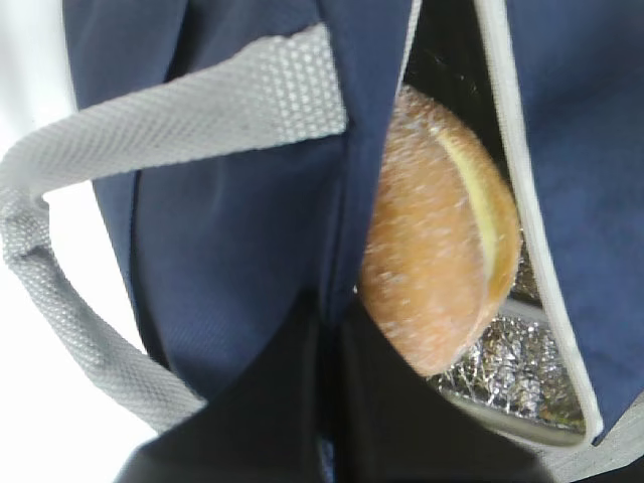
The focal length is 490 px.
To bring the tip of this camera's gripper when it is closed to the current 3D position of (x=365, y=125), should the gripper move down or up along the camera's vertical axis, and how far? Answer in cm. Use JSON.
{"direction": "up", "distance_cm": 5.2}

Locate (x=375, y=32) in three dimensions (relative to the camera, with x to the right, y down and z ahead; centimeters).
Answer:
(1.0, -3.7, 9.6)

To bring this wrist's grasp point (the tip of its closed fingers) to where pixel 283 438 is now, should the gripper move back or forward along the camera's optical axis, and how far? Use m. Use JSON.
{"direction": "back", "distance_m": 0.060}

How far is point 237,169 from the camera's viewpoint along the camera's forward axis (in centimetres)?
12.0

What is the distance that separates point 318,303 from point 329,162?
31mm

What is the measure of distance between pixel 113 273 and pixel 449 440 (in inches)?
10.33

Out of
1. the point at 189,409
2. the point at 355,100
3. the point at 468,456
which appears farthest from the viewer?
the point at 189,409

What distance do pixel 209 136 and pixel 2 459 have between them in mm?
293

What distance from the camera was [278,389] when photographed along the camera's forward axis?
7.5cm

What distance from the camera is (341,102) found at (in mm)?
99

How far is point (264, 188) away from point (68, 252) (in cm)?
20.5

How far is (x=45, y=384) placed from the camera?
291mm

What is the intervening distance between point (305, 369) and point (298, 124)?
0.048 m

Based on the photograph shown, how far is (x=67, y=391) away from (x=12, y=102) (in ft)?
0.545

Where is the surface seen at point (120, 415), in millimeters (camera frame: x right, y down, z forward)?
(-124, 117, 308)

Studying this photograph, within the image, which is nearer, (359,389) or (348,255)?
(359,389)

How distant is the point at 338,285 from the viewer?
0.108m

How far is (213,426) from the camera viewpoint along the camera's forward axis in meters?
0.064

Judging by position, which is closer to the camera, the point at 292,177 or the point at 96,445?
the point at 292,177

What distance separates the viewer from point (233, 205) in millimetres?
124

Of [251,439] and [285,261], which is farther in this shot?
[285,261]

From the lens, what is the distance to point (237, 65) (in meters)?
0.096

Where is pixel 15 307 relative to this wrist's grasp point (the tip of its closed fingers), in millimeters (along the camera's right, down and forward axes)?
(-172, 14, 156)

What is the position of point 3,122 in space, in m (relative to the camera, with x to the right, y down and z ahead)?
(-0.165, -0.053, 0.259)

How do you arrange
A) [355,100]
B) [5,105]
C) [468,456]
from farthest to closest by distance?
[5,105] > [355,100] > [468,456]

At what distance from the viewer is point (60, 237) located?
275 mm

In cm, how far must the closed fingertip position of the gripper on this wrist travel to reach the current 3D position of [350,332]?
2.7
